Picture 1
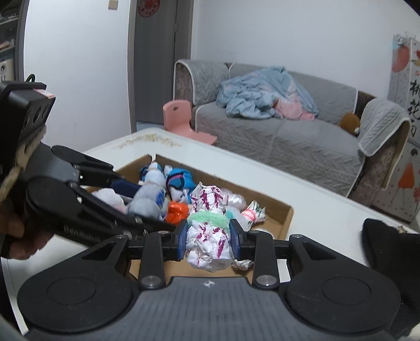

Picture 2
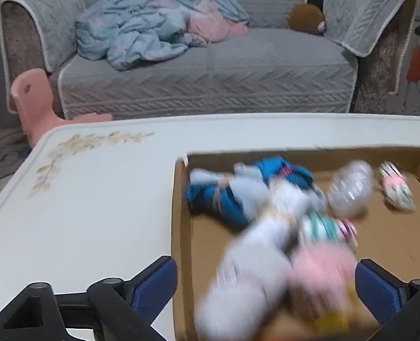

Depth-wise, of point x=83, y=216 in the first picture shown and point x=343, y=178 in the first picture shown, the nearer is point x=83, y=216 in the first picture shown.
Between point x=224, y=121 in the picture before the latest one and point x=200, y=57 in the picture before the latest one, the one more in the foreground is point x=224, y=121 in the picture before the latest one.
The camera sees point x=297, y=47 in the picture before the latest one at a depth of 130.2 cm.
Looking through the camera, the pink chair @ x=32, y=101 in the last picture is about 104.2 cm away.
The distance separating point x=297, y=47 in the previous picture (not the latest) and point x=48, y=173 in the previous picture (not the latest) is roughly 190.2 cm.
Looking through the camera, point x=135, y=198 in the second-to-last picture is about 19.0 cm away.
